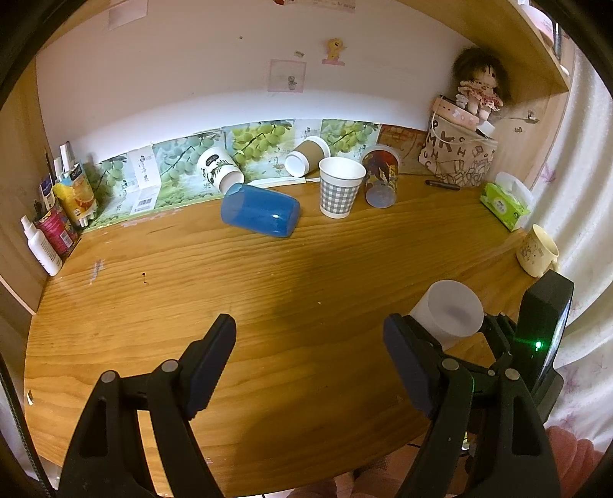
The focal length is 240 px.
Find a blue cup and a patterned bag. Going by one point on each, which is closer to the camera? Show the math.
Blue cup: pixel (258, 210), depth ~ 30.6 cm
Patterned bag: pixel (458, 156), depth ~ 45.0 cm
Compare the depths: 30.6 < 45.0
Answer: blue cup
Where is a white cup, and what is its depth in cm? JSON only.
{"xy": [450, 310], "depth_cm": 17.8}
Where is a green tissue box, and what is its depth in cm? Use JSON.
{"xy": [499, 201], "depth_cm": 42.8}
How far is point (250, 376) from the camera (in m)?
0.208
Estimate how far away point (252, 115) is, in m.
0.394
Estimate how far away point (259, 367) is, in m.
0.216
